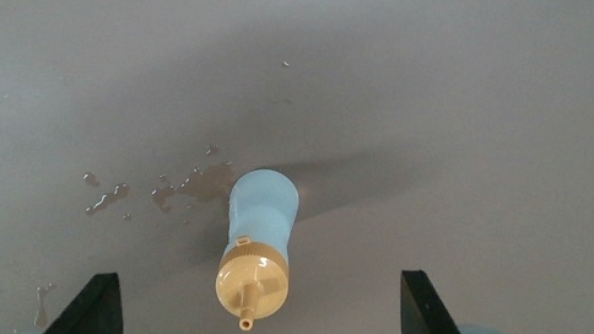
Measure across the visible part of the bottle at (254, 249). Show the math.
True span ~ 4.5 cm
Edges: (227, 246), (286, 253)
Span in the image = sqrt((286 - 227)**2 + (253 - 246)**2) = 59 px
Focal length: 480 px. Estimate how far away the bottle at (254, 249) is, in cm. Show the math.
Depth = focal length * true span / span in the image = 480 * 4.5 / 59 = 36.6 cm
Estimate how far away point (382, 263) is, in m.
0.516
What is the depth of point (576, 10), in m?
0.459
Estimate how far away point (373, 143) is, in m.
0.487
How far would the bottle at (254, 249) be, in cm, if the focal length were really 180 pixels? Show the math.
Depth = focal length * true span / span in the image = 180 * 4.5 / 59 = 13.7 cm
